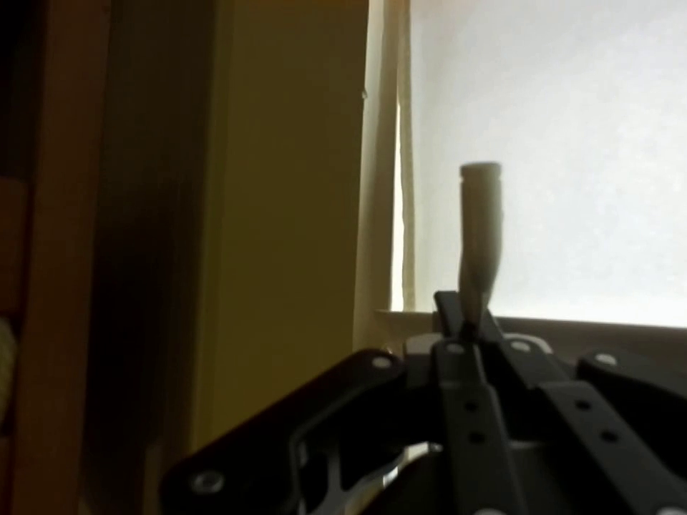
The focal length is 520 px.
which nearer pixel (457, 360) or pixel (297, 452):
pixel (297, 452)
d(pixel (297, 452), pixel (22, 344)) (centimetres):
34.8
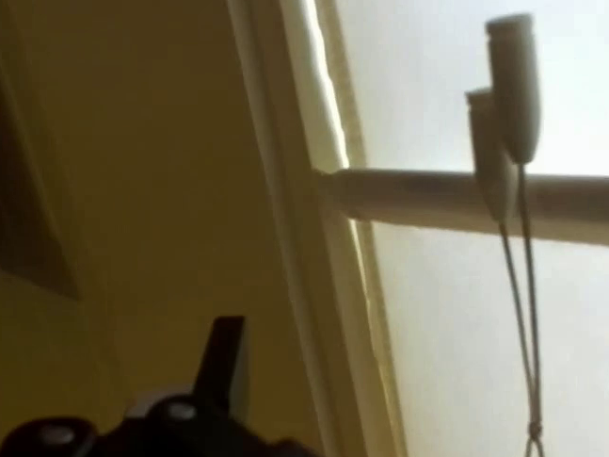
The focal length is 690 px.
which nearer pixel (74, 428) or pixel (51, 19):
pixel (74, 428)
d(pixel (51, 19), pixel (370, 136)) (centimetres):
14.6
